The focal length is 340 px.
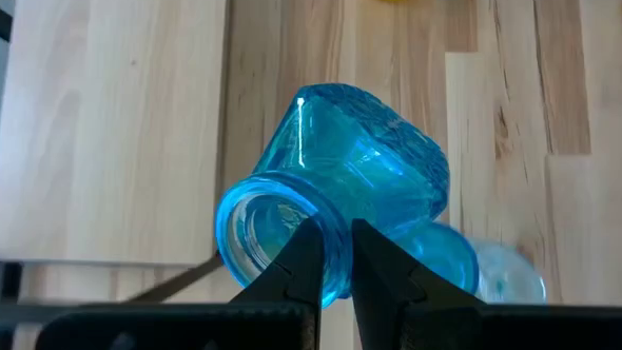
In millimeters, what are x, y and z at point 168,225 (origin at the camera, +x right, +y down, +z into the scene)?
(-117, 41, 276)

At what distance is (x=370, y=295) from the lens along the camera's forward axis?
8.0 cm

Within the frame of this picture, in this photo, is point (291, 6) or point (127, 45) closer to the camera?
point (127, 45)

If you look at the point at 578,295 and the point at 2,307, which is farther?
the point at 578,295

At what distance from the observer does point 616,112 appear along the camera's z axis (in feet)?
1.02

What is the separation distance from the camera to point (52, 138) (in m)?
0.29

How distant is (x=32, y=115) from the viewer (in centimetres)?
29.0

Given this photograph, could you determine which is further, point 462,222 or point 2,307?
point 462,222

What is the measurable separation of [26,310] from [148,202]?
14.6 centimetres

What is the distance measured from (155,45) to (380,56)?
20.4cm

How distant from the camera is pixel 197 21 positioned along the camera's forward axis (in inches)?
11.60

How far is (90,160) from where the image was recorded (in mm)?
285

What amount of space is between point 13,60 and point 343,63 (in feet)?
0.97

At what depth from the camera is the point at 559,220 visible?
1.000 ft

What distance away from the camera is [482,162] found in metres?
0.31

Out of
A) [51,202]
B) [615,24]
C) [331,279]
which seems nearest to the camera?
[331,279]

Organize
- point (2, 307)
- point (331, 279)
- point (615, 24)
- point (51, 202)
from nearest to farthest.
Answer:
point (331, 279) → point (2, 307) → point (51, 202) → point (615, 24)

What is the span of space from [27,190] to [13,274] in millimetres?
92

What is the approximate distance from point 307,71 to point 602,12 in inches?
11.11

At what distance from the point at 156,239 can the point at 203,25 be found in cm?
18.6

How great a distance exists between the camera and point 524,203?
12.11 inches

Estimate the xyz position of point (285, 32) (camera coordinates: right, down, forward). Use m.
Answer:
(-0.025, -0.140, 0.335)

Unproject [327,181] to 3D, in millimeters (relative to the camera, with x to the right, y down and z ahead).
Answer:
(5, 2, 107)
